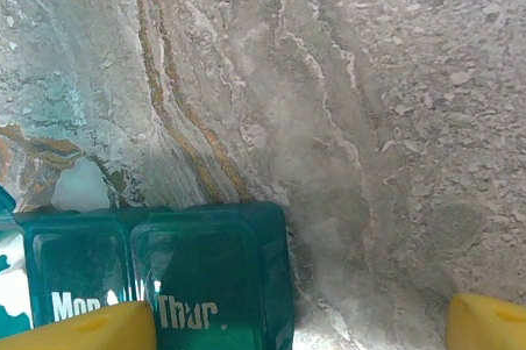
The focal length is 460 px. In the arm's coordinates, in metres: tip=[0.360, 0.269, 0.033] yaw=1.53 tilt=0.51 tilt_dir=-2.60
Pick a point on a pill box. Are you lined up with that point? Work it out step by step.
Pill box: pixel (173, 293)
Going straight down, the gripper lands at: (320, 295)
Error right in the picture ≈ -0.023 m
Error up in the picture ≈ 0.007 m
Picture right, in the arm's axes = (cos(yaw), sin(yaw)) = (cos(1.53), sin(1.53)) = (0.041, 0.999)
Picture up, in the arm's axes = (-sin(yaw), cos(yaw)) = (-0.999, 0.041)
Move = error right · picture right + error up · picture up = -0.023 · (0.041, 0.999) + 0.007 · (-0.999, 0.041) = (-0.008, -0.023) m
Goal = tip + move = (0.360, 0.269) + (-0.008, -0.023) = (0.352, 0.246) m
Length of the move = √((-0.008)² + (-0.023)²) = 0.024 m
Lined up (within 0.02 m)? 0.024 ≥ 0.02, so no
